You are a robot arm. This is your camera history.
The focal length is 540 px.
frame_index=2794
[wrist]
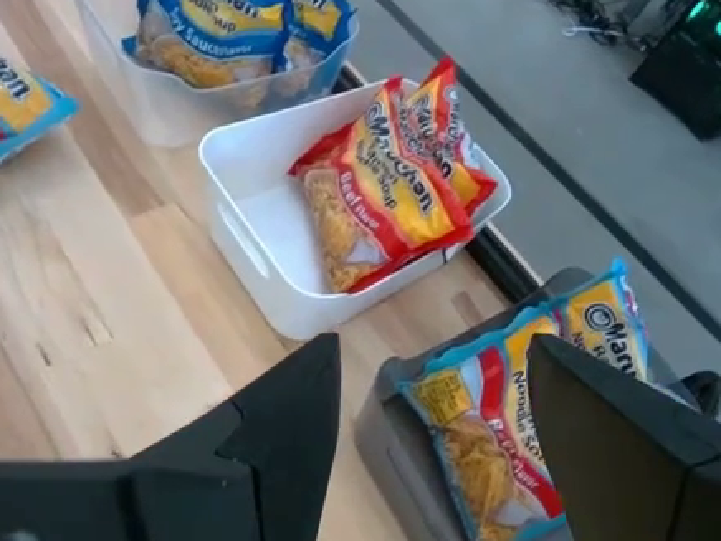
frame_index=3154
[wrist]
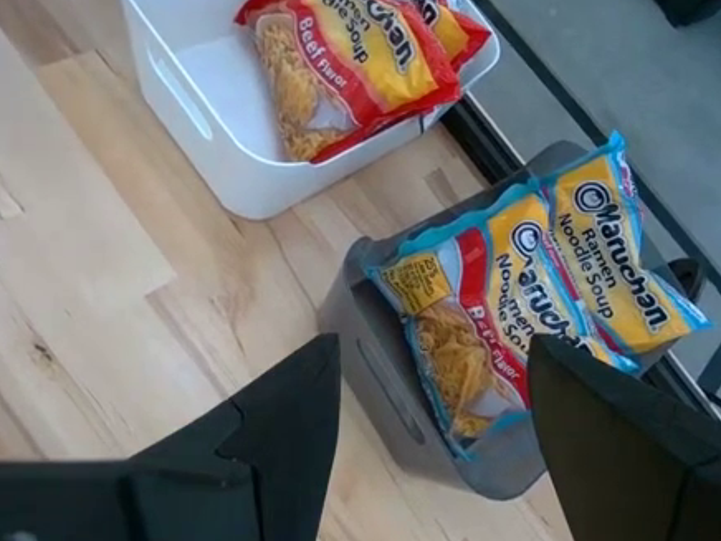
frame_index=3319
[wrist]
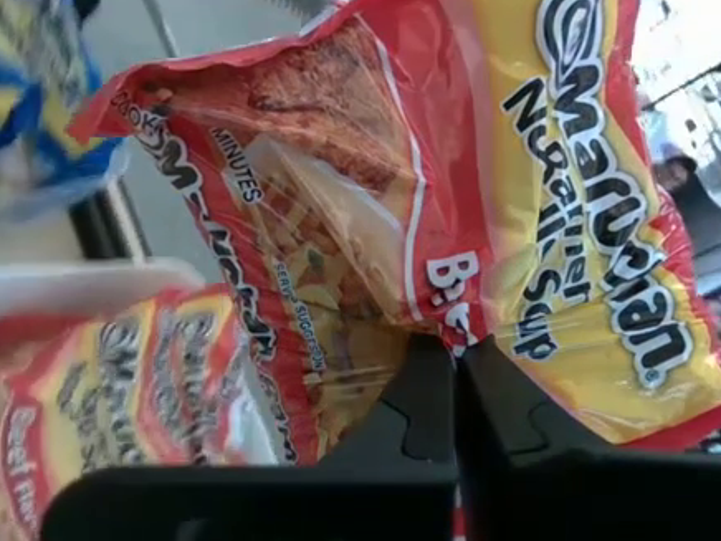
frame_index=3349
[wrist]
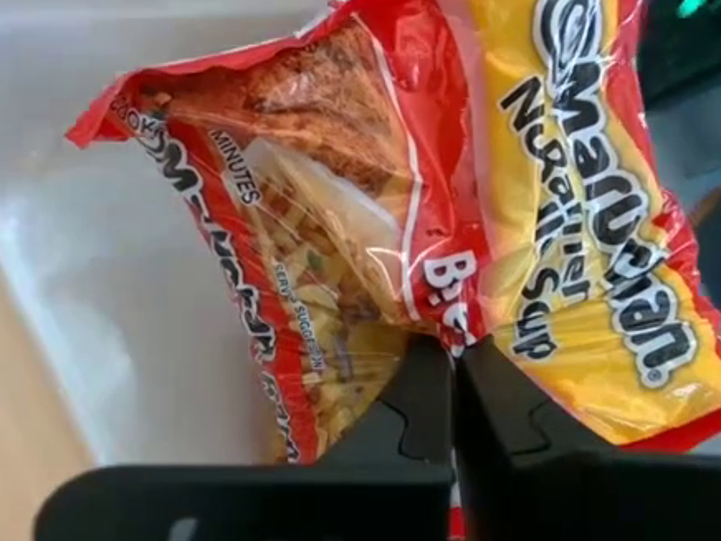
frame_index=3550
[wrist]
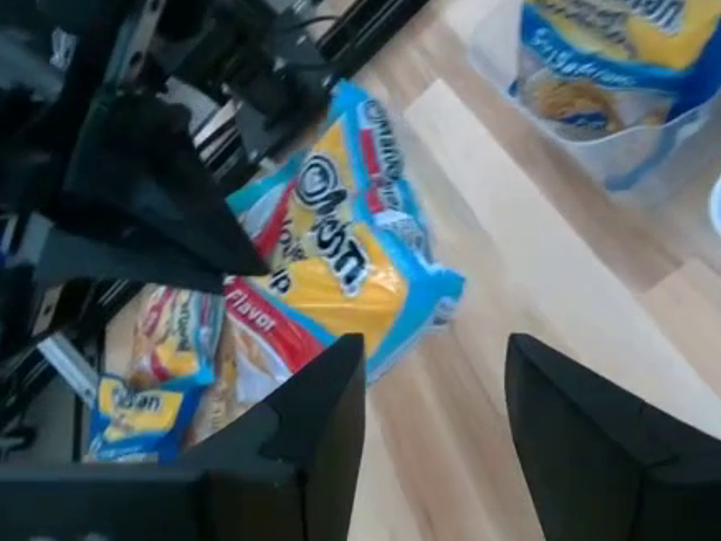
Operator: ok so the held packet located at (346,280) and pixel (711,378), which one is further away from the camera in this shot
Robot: pixel (711,378)
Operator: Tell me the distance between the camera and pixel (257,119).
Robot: 58.1 cm
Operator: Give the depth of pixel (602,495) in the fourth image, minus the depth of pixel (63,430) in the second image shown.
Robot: -21.8 cm
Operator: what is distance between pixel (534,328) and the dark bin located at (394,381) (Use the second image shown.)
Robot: 8.9 cm
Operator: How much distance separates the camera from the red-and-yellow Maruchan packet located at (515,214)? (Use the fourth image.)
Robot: 10.5 cm
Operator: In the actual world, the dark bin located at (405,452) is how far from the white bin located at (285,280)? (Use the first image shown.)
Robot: 12.3 cm
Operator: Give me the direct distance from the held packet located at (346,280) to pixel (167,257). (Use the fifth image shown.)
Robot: 7.8 cm
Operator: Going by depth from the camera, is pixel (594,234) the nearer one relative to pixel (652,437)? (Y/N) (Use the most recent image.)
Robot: N
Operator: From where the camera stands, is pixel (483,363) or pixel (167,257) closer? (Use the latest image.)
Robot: pixel (167,257)
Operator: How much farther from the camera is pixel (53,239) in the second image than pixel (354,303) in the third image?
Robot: 18.1 cm
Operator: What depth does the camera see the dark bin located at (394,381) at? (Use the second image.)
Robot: 25.6 cm
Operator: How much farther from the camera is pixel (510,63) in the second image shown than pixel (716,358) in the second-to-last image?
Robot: 156.0 cm
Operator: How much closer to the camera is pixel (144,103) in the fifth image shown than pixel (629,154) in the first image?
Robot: 176.8 cm
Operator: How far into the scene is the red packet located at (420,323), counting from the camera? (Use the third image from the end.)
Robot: 10.0 cm
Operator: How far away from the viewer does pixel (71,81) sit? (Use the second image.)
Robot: 32.3 cm
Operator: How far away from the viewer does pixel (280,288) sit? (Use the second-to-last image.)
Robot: 11.0 cm
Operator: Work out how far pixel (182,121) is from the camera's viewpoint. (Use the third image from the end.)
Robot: 10.3 cm
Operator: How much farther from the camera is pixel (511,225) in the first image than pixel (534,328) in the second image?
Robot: 132.1 cm
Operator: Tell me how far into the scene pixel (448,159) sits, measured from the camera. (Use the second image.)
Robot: 40.4 cm
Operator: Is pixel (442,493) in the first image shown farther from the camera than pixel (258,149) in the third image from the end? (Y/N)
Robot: Y
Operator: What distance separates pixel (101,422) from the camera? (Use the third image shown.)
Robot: 22.1 cm
